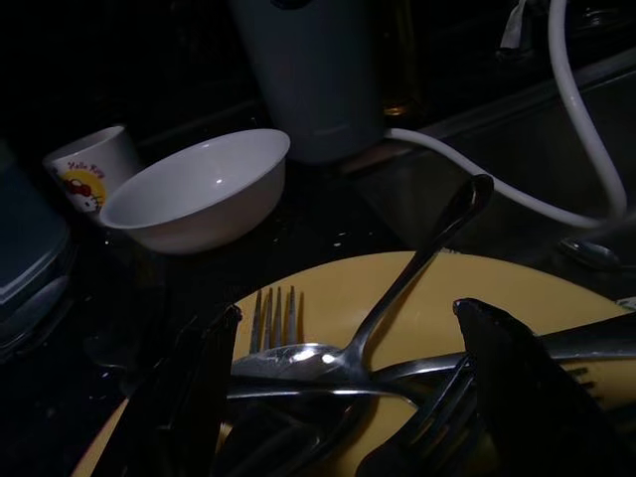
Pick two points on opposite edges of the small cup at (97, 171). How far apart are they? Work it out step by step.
Actual size ≈ 7.6 cm
Endpoints: (66, 195), (132, 145)
Size in pixels = √((132 - 66)² + (195 - 145)²) = 83 px
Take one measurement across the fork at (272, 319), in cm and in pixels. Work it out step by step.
Actual size ≈ 2.2 cm
Endpoints: (252, 321), (296, 318)
Size in pixels = √((296 - 252)² + (321 - 318)²) = 44 px
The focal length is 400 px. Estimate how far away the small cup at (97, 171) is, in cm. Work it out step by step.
Distance = focal length · actual size / size in pixels = 400 · 7.6 / 83 = 36.6 cm
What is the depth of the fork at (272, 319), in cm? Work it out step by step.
Distance = focal length · actual size / size in pixels = 400 · 2.2 / 44 = 20.0 cm
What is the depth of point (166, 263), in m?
0.29
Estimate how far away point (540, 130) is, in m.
0.43
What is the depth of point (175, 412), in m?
0.07
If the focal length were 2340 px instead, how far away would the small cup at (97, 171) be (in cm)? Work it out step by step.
Distance = focal length · actual size / size in pixels = 2340 · 7.6 / 83 = 214.3 cm
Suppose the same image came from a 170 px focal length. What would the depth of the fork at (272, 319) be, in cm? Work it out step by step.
Distance = focal length · actual size / size in pixels = 170 · 2.2 / 44 = 8.5 cm
